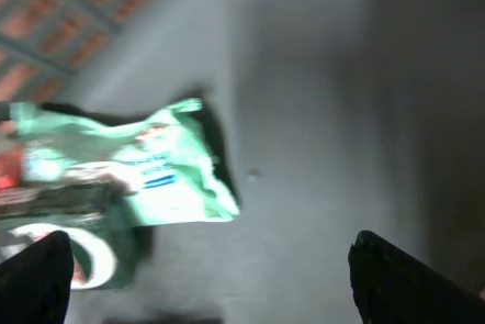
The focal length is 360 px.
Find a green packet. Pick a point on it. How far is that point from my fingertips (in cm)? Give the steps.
Where the fingertips would meet: at (204, 253), depth ≈ 9.5 cm
Green packet: at (150, 155), depth ≈ 18.2 cm
Ahead = object depth - fingertip depth = 18.2 - 9.5 = 8.7 cm
Right of the fingertips ≈ -2.8 cm
Down from the fingertips ≈ -1.9 cm
Distance = √(ahead² + right² + down²) = √(8.7² + (-2.8)² + (-1.9)²) = 9.3 cm
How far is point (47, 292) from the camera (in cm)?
8.3
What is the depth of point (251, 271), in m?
0.203
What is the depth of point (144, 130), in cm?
19.0
